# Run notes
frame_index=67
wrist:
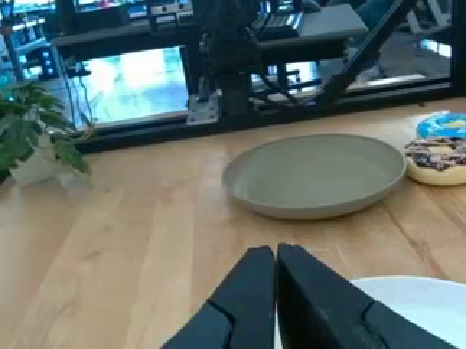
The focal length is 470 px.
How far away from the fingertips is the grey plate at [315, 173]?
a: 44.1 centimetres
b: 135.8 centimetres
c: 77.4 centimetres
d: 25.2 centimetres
a

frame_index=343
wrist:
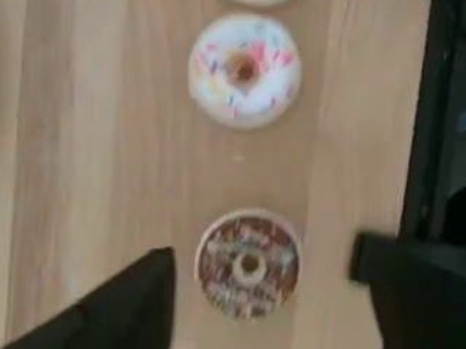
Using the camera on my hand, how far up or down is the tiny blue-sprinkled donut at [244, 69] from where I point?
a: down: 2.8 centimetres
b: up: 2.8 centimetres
b

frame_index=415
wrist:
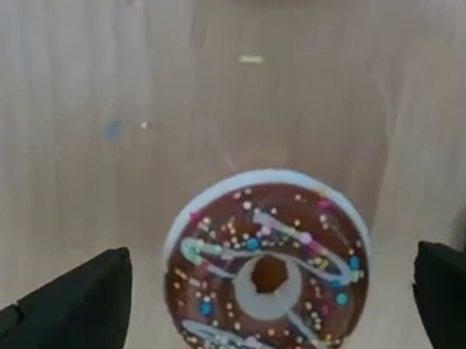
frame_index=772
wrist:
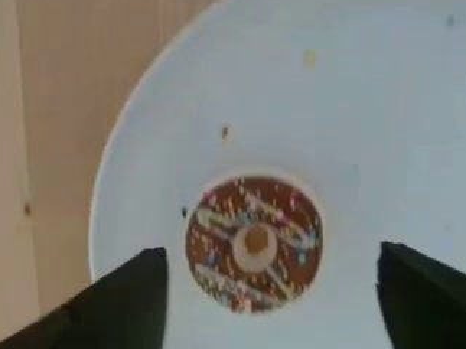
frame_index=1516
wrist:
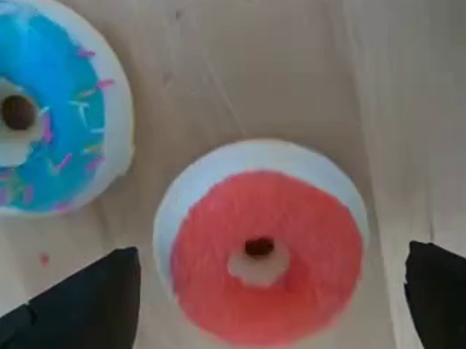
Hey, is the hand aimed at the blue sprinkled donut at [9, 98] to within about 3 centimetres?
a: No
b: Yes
a

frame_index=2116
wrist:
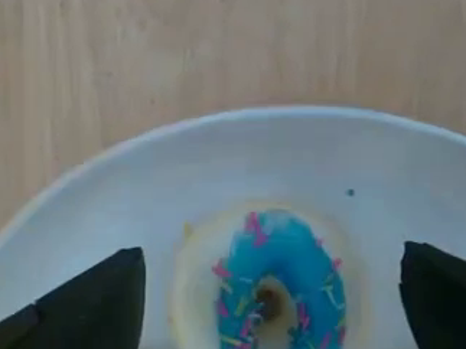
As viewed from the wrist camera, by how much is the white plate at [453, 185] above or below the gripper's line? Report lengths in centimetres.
up: 1.5 centimetres

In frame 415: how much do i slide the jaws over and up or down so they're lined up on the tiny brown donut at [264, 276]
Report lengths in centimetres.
left: 0.1 centimetres and down: 0.3 centimetres

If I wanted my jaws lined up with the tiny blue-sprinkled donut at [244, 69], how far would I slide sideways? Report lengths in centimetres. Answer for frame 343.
left: 0.2 centimetres

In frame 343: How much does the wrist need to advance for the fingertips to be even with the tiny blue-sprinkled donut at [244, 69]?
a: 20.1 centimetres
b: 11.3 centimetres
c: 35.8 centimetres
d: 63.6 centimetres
b

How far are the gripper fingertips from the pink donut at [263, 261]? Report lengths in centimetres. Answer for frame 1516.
0.2 centimetres

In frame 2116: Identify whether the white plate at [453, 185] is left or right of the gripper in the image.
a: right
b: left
a

